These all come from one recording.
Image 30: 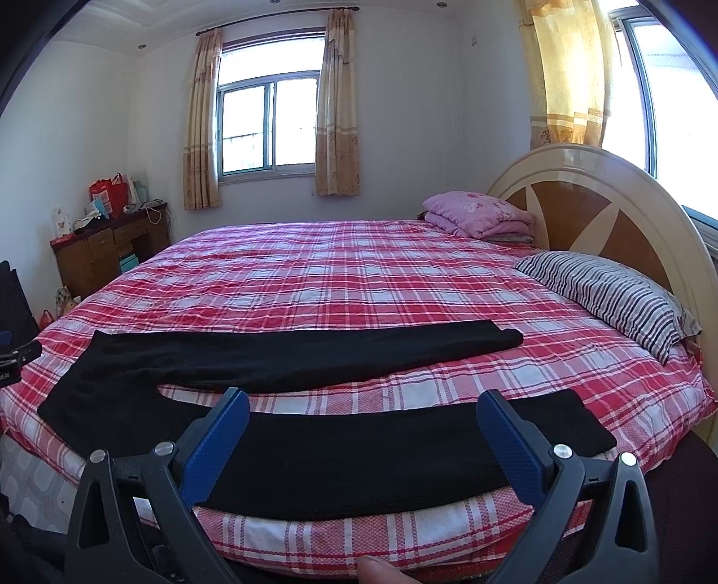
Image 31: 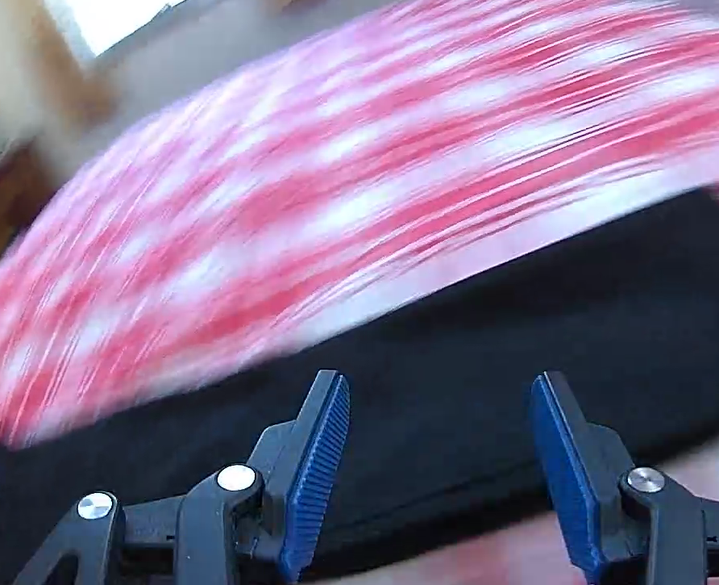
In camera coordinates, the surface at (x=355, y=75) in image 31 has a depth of 796 millimeters.
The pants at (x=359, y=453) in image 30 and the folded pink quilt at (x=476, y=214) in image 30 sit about 1189 millimeters from each other.
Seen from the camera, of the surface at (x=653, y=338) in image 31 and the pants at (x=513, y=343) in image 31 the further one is the pants at (x=513, y=343) in image 31.
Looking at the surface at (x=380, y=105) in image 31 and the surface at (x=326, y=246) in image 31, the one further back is the surface at (x=380, y=105) in image 31.
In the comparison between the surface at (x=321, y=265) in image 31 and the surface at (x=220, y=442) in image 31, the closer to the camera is the surface at (x=220, y=442) in image 31.
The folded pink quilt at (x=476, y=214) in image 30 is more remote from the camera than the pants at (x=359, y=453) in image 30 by 886 millimeters.
